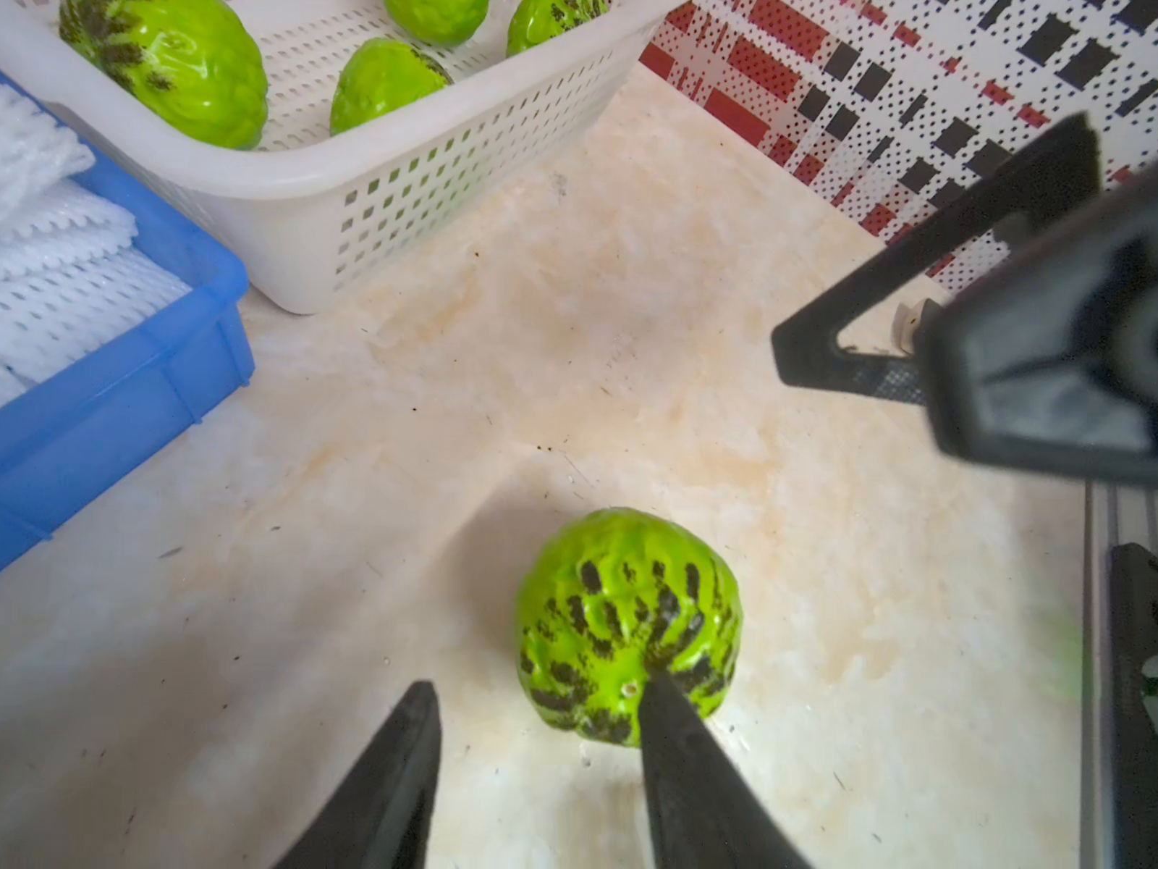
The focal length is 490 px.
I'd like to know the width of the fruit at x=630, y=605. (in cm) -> Close to 6.7 cm.
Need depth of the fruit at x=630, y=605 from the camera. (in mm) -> It's 139 mm away.
